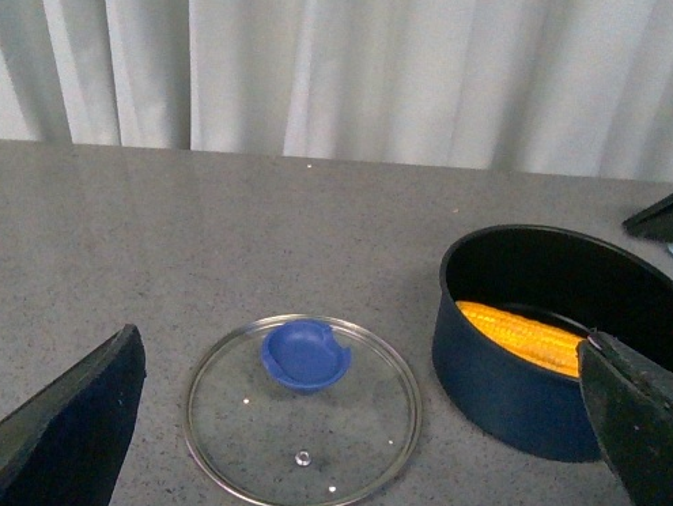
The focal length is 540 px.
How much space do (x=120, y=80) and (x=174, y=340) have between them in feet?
1.305

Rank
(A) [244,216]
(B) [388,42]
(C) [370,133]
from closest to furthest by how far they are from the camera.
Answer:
(A) [244,216] → (B) [388,42] → (C) [370,133]

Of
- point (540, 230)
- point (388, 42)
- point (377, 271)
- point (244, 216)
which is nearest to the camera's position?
point (540, 230)

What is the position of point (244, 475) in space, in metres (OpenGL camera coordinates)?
(-0.058, -0.139, -0.341)

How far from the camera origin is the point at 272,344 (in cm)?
36.6

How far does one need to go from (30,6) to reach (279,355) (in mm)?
585

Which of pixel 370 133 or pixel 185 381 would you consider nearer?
pixel 185 381

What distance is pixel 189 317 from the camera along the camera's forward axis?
0.461m

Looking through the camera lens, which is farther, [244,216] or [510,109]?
[510,109]

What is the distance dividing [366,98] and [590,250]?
376 millimetres

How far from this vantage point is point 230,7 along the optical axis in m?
0.618

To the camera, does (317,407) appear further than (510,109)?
No

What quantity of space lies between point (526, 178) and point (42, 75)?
2.173ft

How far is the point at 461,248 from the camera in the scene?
421mm

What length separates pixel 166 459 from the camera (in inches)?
13.66

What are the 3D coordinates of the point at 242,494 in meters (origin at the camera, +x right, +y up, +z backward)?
(-0.057, -0.146, -0.329)

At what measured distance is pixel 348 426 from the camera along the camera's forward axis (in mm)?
379

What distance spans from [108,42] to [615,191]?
26.60 inches

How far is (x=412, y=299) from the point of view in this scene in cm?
50.0

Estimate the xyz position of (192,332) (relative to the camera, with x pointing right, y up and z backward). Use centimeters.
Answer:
(-12.0, -6.6, -44.7)

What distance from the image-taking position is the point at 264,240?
22.41 inches

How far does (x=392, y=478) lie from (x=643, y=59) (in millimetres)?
588

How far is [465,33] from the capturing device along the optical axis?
62.7 cm
